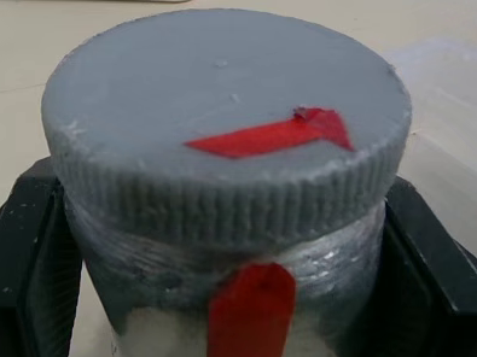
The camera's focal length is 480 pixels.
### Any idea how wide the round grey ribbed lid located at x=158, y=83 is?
About 4.6 cm

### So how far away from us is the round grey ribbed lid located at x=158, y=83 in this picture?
About 6.4 cm

